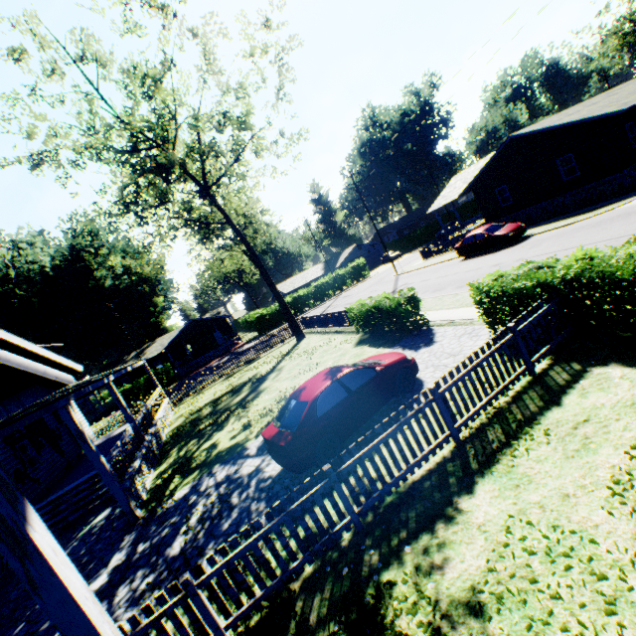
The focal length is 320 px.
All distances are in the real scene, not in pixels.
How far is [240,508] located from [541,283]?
919cm

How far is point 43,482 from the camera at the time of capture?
14.9 meters

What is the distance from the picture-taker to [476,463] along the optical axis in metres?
5.61

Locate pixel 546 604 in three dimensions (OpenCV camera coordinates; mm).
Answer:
(2432, 3057, 3391)

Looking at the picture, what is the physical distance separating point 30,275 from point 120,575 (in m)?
61.5

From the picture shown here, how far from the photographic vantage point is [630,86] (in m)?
26.0

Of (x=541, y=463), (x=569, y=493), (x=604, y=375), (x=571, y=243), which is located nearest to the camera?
(x=569, y=493)

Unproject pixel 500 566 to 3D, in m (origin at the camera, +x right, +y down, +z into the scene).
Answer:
(2.26, 3.08, 3.94)

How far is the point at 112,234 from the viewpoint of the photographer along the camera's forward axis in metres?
68.9

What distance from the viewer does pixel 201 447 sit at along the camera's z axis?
13.3m

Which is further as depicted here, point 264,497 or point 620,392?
point 264,497

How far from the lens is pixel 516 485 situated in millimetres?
4852

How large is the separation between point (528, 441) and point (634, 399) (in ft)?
5.89

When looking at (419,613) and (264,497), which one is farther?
(264,497)

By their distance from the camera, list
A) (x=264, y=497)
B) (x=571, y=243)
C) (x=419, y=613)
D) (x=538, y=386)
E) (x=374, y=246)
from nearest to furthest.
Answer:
1. (x=419, y=613)
2. (x=538, y=386)
3. (x=264, y=497)
4. (x=571, y=243)
5. (x=374, y=246)

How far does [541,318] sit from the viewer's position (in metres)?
7.40

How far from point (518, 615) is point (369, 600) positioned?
1.79 metres

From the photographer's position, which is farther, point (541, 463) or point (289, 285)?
point (289, 285)

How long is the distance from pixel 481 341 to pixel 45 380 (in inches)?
410

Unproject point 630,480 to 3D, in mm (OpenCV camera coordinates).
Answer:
(4069, 2116, 4141)

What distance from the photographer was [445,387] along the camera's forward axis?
20.6 feet

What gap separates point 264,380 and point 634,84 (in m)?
38.1

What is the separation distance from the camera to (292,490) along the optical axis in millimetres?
7465
